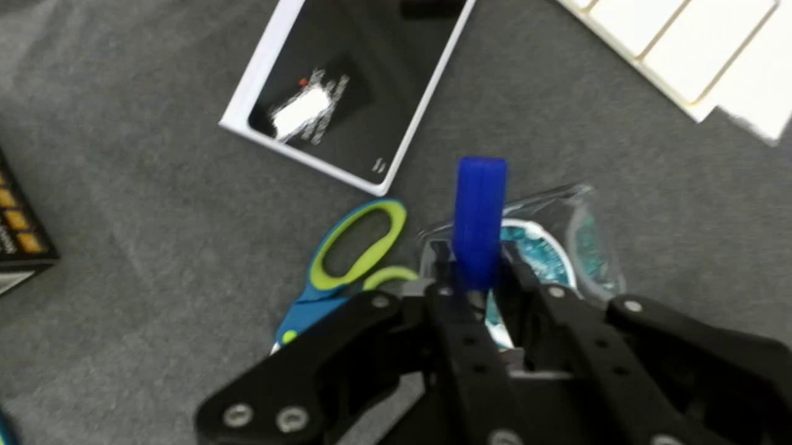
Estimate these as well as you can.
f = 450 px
Before I go further, how long is the marker?
A: 8.8 centimetres B: 16.5 centimetres C: 4.7 centimetres
C
the marker, width
1.7 centimetres
Tell me the distance from the viewpoint to the marker.
A: 3.7 centimetres B: 15.6 centimetres C: 7.6 centimetres D: 1.8 centimetres
B
